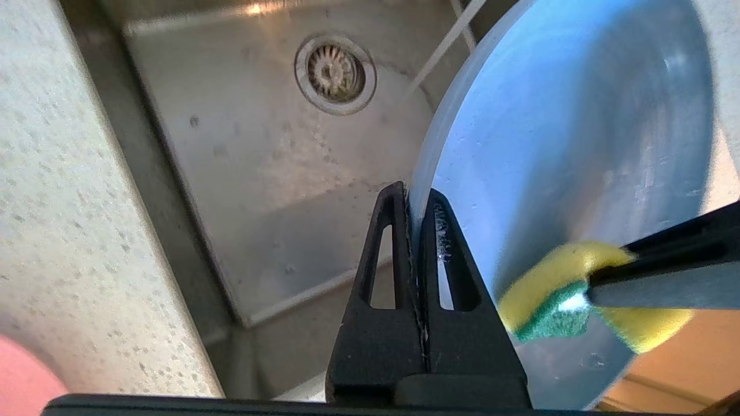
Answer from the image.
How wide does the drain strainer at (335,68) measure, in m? 0.118 meters
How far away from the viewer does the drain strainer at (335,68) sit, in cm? 52.7 centimeters
